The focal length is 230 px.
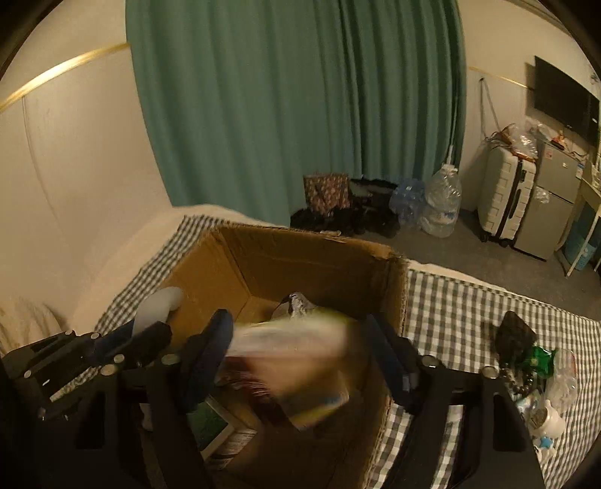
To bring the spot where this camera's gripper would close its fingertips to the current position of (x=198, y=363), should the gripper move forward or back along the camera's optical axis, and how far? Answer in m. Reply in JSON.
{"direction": "back", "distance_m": 0.056}

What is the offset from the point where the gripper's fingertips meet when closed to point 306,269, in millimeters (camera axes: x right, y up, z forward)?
(6, 18, 128)

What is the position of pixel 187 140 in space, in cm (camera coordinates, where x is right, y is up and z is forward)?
(-38.5, 38.2, 65.6)

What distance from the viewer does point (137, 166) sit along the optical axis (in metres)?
0.475

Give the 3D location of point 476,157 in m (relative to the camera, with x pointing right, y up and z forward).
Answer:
(1.293, 0.698, 1.236)

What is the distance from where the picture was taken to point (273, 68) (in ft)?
2.736

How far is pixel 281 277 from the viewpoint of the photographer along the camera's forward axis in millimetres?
286

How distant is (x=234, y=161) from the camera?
856 mm

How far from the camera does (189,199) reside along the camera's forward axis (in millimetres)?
802

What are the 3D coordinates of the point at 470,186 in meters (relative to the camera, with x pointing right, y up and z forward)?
(1.309, 0.508, 1.386)

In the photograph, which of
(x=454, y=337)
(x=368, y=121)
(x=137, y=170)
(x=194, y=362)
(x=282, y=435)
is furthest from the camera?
(x=368, y=121)

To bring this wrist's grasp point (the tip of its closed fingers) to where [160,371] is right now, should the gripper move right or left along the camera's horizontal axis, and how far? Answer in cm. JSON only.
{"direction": "left", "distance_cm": 5.1}

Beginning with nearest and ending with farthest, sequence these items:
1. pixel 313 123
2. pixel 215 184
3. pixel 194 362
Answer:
pixel 194 362
pixel 215 184
pixel 313 123

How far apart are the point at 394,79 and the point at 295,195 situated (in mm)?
1196

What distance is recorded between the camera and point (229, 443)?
0.180m

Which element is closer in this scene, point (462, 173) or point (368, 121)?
point (462, 173)

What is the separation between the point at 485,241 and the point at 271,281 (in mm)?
1561

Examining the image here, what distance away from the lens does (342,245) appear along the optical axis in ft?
0.705

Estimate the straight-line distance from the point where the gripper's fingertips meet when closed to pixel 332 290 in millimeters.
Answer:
140

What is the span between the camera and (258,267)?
0.289 meters

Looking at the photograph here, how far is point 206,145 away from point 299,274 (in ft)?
2.284

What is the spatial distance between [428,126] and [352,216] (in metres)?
0.965

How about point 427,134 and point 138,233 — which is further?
point 427,134

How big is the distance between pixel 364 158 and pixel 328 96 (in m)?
0.661

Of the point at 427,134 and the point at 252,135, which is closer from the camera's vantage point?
the point at 252,135

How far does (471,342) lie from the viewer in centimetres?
23.7

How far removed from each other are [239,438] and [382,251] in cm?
24.8
